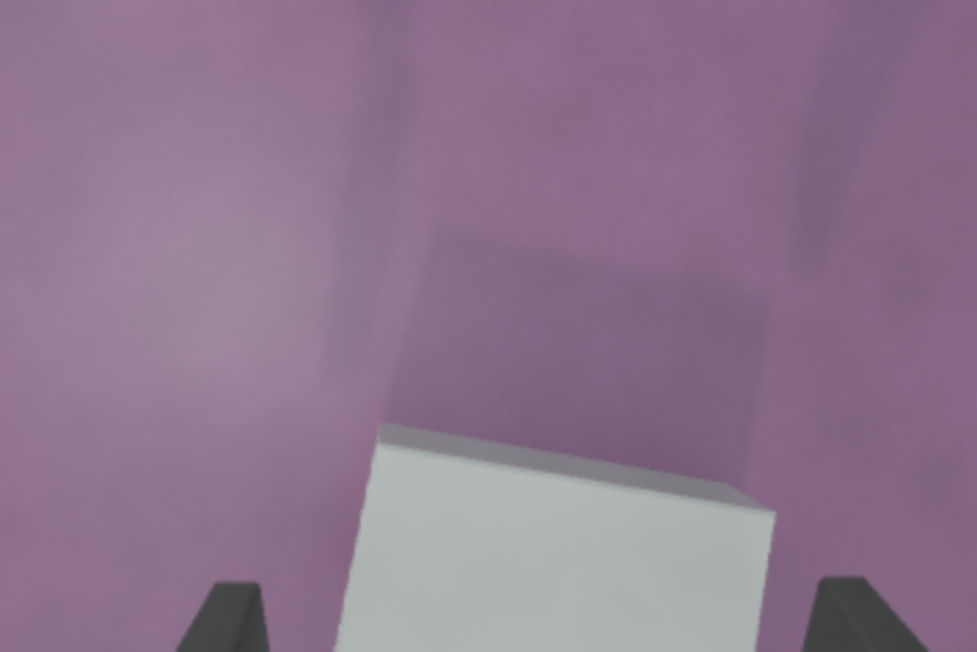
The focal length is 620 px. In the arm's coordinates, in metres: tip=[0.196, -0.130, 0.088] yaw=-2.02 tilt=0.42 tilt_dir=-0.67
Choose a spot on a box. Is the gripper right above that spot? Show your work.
Box: pixel (554, 587)
Spot straight below the gripper: (524, 592)
Error right in the picture: about 0.006 m
Error up in the picture: about 0.001 m
Picture right, in the arm's axes = (cos(yaw), sin(yaw)) = (cos(-2.02), sin(-2.02)) = (-0.434, -0.901)
Picture up, in the arm's axes = (-sin(yaw), cos(yaw)) = (0.901, -0.434)
Move = error right * picture right + error up * picture up = 0.006 * (-0.434, -0.901) + 0.001 * (0.901, -0.434) = (-0.002, -0.006) m
Target = tip + move = (0.196, -0.130) + (-0.002, -0.006) = (0.194, -0.136) m
Distance to move = sqrt((-0.002)^2 + (-0.006)^2) = 0.006 m
Lined up (within 0.02 m)? 0.006 < 0.02, so yes
